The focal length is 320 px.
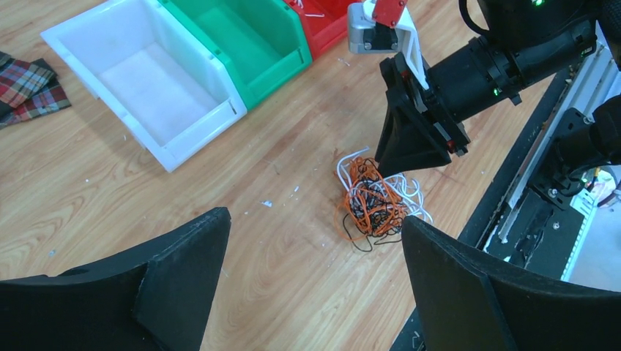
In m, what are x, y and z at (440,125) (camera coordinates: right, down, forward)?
(0.107, -0.046, 0.272)

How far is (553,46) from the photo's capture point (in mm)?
223

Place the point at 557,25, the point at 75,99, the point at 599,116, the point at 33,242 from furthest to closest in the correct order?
1. the point at 599,116
2. the point at 75,99
3. the point at 33,242
4. the point at 557,25

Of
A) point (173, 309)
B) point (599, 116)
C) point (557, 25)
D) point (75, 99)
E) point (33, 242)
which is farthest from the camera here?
point (599, 116)

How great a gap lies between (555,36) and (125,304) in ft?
0.919

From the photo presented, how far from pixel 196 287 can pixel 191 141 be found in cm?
28.1

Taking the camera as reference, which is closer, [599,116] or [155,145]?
[155,145]

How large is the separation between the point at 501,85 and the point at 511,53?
0.024 meters

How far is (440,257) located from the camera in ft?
0.332

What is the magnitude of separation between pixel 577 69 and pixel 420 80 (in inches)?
22.90

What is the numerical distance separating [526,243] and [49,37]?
0.642m

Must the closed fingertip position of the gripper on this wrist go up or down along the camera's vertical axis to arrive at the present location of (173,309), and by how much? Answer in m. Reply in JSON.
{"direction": "down", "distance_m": 0.021}

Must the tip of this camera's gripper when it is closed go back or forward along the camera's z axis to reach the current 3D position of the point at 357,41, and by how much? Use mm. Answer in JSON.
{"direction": "forward", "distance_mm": 83}

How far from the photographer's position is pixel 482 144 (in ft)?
1.634

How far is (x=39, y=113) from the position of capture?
0.364 metres

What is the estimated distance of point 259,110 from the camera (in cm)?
43.3

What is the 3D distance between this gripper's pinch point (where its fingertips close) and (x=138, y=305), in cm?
8.6

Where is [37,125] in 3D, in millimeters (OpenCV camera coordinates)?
(-326, -63, 366)

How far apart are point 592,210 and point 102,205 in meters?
0.700

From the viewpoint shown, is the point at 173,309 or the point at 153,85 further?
the point at 153,85

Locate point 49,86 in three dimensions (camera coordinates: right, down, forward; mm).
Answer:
(-323, -112, 378)

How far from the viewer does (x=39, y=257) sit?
0.327 metres

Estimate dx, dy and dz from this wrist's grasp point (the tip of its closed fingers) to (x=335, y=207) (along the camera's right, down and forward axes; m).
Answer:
(0.025, 0.019, 0.264)

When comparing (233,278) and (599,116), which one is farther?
(599,116)

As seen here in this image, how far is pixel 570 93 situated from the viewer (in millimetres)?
577

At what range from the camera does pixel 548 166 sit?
0.500 metres

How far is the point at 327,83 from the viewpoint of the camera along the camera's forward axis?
0.470 metres
